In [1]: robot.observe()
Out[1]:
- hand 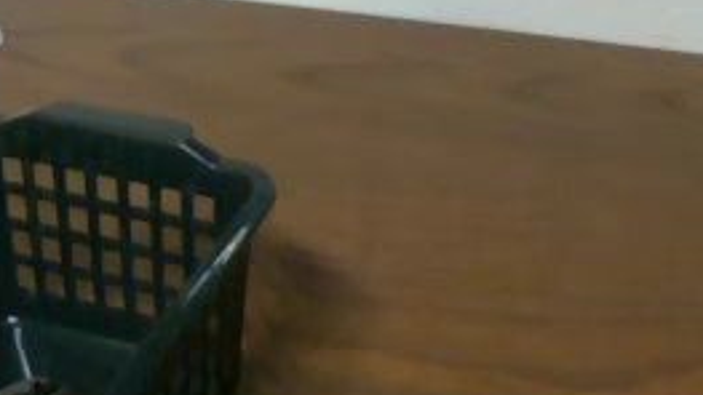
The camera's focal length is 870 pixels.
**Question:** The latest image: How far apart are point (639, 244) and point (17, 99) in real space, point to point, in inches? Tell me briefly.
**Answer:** Around 13.6 in.

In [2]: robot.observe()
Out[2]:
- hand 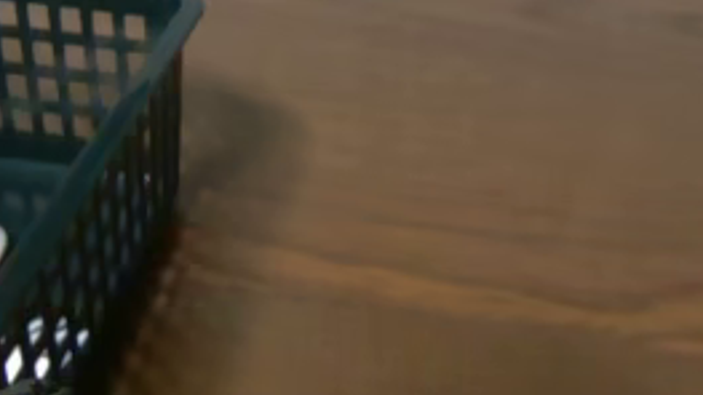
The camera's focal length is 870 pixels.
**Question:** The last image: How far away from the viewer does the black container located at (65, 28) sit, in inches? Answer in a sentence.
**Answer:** That's 14.0 in.

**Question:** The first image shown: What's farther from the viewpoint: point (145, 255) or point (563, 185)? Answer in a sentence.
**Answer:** Point (563, 185) is deeper.

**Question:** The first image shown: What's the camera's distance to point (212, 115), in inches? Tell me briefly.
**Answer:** Somewhere near 19.7 in.

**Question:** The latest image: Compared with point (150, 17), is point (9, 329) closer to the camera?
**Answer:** yep

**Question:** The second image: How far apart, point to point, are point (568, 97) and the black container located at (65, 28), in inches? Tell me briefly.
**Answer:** ~9.3 in

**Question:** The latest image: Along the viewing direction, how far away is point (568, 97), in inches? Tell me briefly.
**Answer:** Somewhere near 17.1 in.

